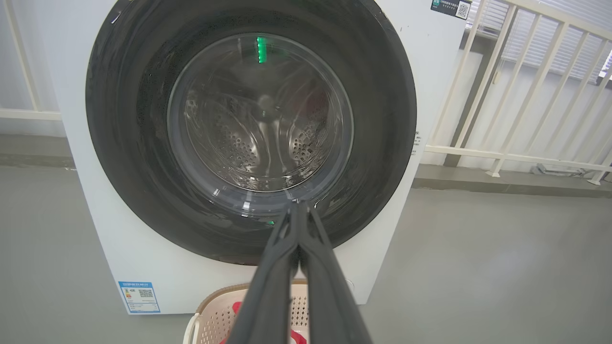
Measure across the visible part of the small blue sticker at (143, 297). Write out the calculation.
Physical span ≈ 7.5 cm
Opposite edges: (123, 297), (156, 297)
Span in the image = 156 − 123 = 33 px
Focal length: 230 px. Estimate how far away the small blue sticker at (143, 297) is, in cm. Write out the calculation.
Depth = focal length × physical span ÷ span in the image = 230 × 7.5 ÷ 33 = 52.3 cm
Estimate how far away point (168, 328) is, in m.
0.557
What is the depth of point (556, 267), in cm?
97.6
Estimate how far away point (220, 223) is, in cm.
43.6
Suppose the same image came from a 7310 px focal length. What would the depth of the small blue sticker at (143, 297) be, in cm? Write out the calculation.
Depth = focal length × physical span ÷ span in the image = 7310 × 7.5 ÷ 33 = 1661.4 cm
